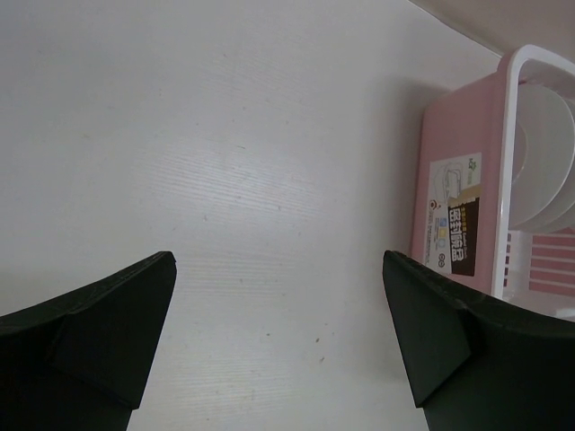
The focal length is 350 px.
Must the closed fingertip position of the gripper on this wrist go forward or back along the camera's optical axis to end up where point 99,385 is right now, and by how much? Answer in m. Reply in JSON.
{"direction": "back", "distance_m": 0.057}

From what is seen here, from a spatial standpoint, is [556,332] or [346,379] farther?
[346,379]

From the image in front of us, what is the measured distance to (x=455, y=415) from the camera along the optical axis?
8.8cm

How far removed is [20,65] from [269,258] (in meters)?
0.289

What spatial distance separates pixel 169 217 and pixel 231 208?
6.6 cm

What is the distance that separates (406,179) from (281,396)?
0.337 m

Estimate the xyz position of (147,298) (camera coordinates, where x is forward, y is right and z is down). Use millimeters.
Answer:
(124, -50, 28)

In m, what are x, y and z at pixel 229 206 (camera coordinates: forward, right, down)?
(0.382, -0.066, -0.016)

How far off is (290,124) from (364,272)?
0.708 feet

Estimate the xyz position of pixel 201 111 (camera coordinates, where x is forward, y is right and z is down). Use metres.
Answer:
(0.367, -0.092, -0.114)

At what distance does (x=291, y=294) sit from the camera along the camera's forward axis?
16.49 inches

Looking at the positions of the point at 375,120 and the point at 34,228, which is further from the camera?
the point at 375,120

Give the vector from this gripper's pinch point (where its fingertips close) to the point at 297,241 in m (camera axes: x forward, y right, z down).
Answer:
(0.271, 0.015, 0.008)

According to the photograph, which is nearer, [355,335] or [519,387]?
[519,387]

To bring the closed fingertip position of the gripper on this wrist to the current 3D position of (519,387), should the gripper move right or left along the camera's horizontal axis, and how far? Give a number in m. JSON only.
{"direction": "right", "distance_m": 0.047}

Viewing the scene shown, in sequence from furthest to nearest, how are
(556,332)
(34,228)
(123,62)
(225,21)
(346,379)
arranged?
1. (346,379)
2. (225,21)
3. (123,62)
4. (34,228)
5. (556,332)

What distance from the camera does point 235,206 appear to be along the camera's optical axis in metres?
0.386

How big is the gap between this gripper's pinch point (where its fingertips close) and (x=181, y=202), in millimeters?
235

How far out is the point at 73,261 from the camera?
0.311 metres

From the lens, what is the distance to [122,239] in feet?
1.086

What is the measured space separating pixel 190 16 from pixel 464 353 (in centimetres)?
39.5

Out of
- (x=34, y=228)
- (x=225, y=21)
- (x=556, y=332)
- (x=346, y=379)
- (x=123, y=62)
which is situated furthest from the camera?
(x=346, y=379)

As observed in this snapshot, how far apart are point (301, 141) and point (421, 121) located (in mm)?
216

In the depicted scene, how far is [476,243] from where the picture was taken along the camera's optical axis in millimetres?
406

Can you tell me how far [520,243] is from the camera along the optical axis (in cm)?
61.8

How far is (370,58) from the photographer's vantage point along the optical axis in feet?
1.548

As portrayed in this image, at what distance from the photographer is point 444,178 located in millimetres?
462
